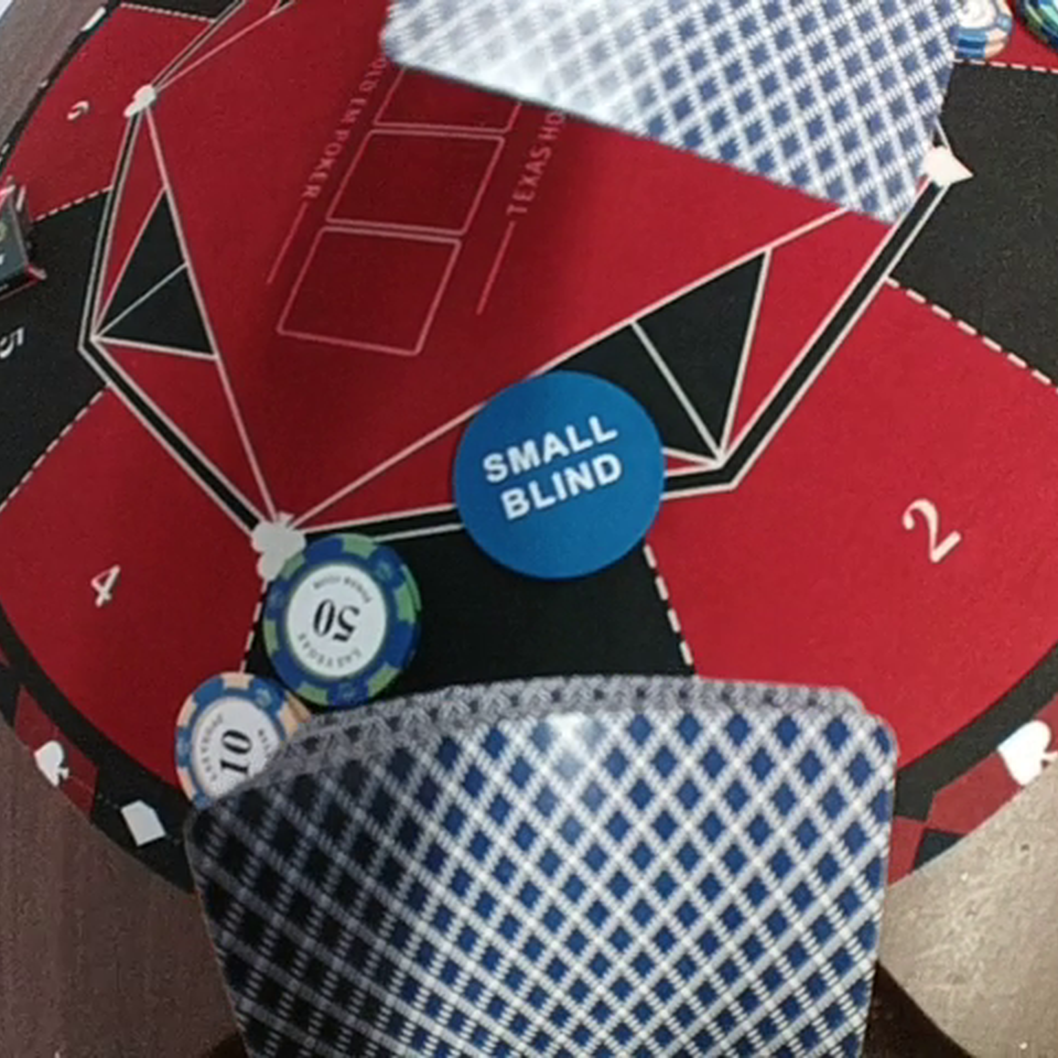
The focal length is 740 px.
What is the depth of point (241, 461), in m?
0.184
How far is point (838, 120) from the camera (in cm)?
7.2
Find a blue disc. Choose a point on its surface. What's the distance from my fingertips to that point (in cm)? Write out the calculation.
Where the fingertips would meet: pixel (590, 935), depth: about 9.3 cm
Blue disc: pixel (558, 463), depth: about 16.7 cm
Ahead = object depth - fingertip depth = 16.7 - 9.3 = 7.4 cm
Right of the fingertips: about -0.6 cm
Down from the fingertips: about -7.3 cm
Total distance = sqrt(ahead^2 + right^2 + down^2) = sqrt(7.4^2 + (-0.6)^2 + (-7.3)^2) = 10.4 cm
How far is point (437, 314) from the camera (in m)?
0.183
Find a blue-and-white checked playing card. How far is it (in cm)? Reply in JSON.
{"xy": [810, 93], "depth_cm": 7.0}
